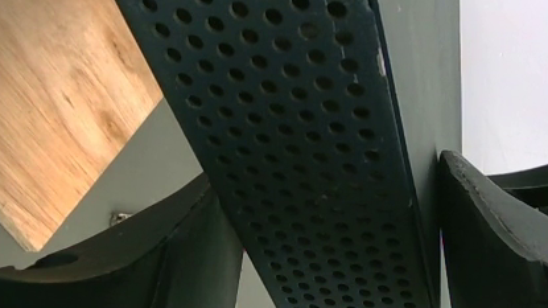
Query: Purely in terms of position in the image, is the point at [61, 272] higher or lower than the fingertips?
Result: lower
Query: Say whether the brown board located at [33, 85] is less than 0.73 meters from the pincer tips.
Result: yep
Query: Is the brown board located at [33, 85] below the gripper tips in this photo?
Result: nope
